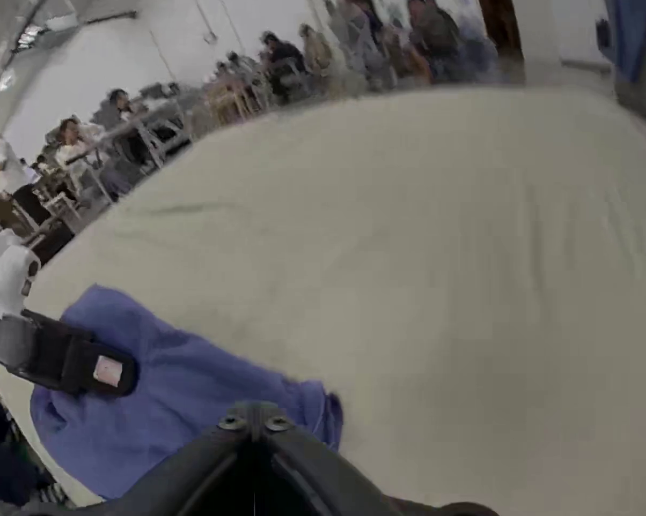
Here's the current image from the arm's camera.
Q1. Could you estimate how far pixel column 468, row 306 is from the camera? No need to be exact. Answer in a sentence.
A1. From the viewpoint of this photo, pixel column 468, row 306 is 12 inches away.

Q2. Could you estimate how far pixel column 272, row 48 is from the camera? No need to be exact. Answer in a sentence.
A2. From the viewpoint of this photo, pixel column 272, row 48 is 158 inches away.

Q3. Could you estimate how far pixel column 189, row 399 is from the camera? No need to be exact. Answer in a sentence.
A3. From the viewpoint of this photo, pixel column 189, row 399 is 7 inches away.

Q4. Could you estimate how far pixel column 64, row 464 is from the camera? No need to be exact. Answer in a sentence.
A4. From the viewpoint of this photo, pixel column 64, row 464 is 5 inches away.

Q5. Could you estimate how far pixel column 265, row 288 is from the camera? No need to be exact. Answer in a sentence.
A5. From the viewpoint of this photo, pixel column 265, row 288 is 16 inches away.

Q6. Could you estimate how far pixel column 227, row 162 is from the camera? No need to be exact. Answer in a sentence.
A6. From the viewpoint of this photo, pixel column 227, row 162 is 36 inches away.

Q7. How far does pixel column 385, row 147 lie from the point of view of this shot? No need to be exact. Answer in a sentence.
A7. The distance from the camera to pixel column 385, row 147 is 28 inches.

Q8. Estimate how far pixel column 272, row 48 lies from pixel column 385, row 147 in the physical scene. No need to be exact. Answer in a sentence.
A8. The distance from pixel column 385, row 147 to pixel column 272, row 48 is 178 inches.

